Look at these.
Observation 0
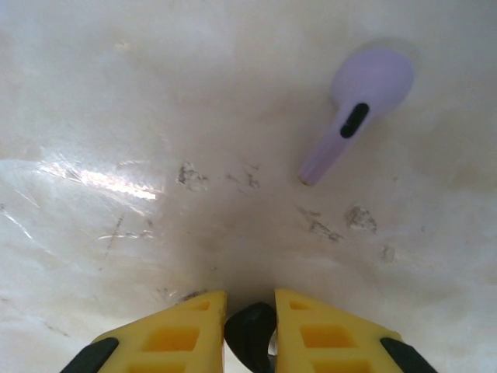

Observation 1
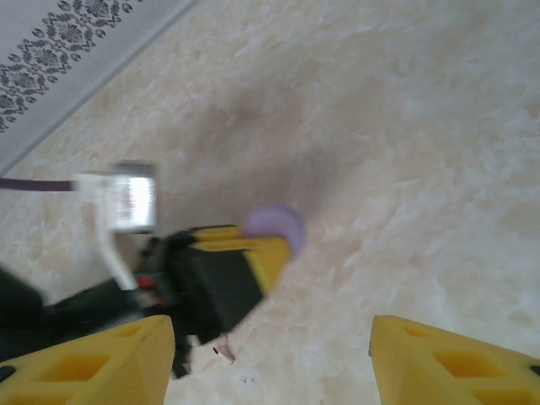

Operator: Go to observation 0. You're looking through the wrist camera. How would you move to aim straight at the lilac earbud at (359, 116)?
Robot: right 2.1 centimetres / up 5.9 centimetres
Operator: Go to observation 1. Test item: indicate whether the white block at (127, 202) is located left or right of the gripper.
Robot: left
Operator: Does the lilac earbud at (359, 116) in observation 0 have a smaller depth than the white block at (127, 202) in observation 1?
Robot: yes
